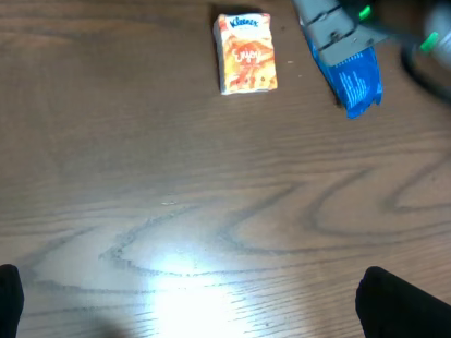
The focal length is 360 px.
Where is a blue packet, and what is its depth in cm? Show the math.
Position in the image: (353, 77)
Edges: (324, 77), (373, 49)
Span in pixels = √((373 - 324)² + (77 - 49)²) = 56 px
Actual span ≈ 5.6 cm
Depth = focal length × actual span / span in pixels = 360 × 5.6 / 56 = 36.0 cm
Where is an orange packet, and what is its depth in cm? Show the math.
Position in the image: (242, 31)
Edges: (240, 15), (249, 91)
Span in pixels = √((249 - 240)² + (91 - 15)²) = 77 px
Actual span ≈ 7.3 cm
Depth = focal length × actual span / span in pixels = 360 × 7.3 / 77 = 34.1 cm
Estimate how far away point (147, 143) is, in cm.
35.6
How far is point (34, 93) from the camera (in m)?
0.34
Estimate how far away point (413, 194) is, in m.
0.41
